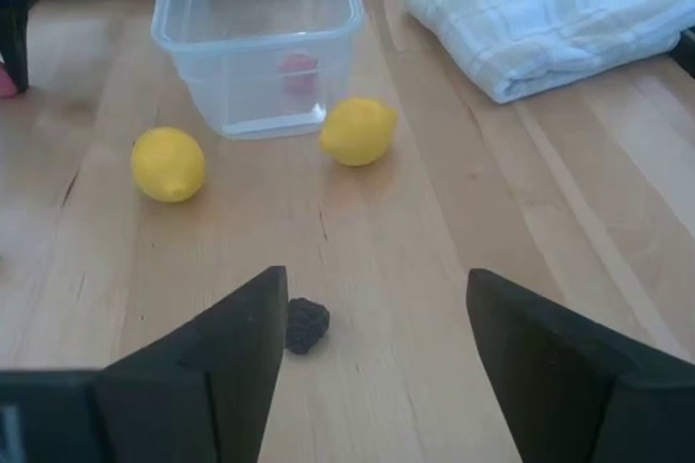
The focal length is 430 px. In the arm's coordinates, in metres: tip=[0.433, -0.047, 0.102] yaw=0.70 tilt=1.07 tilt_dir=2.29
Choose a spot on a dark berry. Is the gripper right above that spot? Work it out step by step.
Dark berry: pixel (309, 314)
Going straight down, the gripper lands at: (367, 425)
Error right in the picture ≈ -0.028 m
Error up in the picture ≈ 0.047 m
Picture right, in the arm's axes = (cos(yaw), sin(yaw)) = (cos(0.70), sin(0.70)) = (0.765, 0.644)
Picture up, in the arm's axes = (-sin(yaw), cos(yaw)) = (-0.644, 0.765)
Move = error right * picture right + error up * picture up = -0.028 * (0.765, 0.644) + 0.047 * (-0.644, 0.765) = (-0.052, 0.018) m
Target = tip + move = (0.433, -0.047) + (-0.052, 0.018) = (0.381, -0.029) m
Length of the move = sqrt((-0.052)^2 + 0.018^2) = 0.055 m
Lined up (within 0.02 m)? 0.055 >= 0.02, so no
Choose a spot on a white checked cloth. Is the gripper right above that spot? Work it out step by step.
White checked cloth: pixel (528, 43)
Going straight down, the gripper lands at: (367, 425)
Error right in the picture ≈ 0.125 m
Error up in the picture ≈ 0.246 m
Picture right, in the arm's axes = (cos(yaw), sin(yaw)) = (cos(0.70), sin(0.70)) = (0.765, 0.644)
Picture up, in the arm's axes = (-sin(yaw), cos(yaw)) = (-0.644, 0.765)
Move = error right * picture right + error up * picture up = 0.125 * (0.765, 0.644) + 0.246 * (-0.644, 0.765) = (-0.063, 0.269) m
Target = tip + move = (0.433, -0.047) + (-0.063, 0.269) = (0.370, 0.222) m
Length of the move = sqrt((-0.063)^2 + 0.269^2) = 0.276 m
Lined up (within 0.02 m)? 0.276 >= 0.02, so no
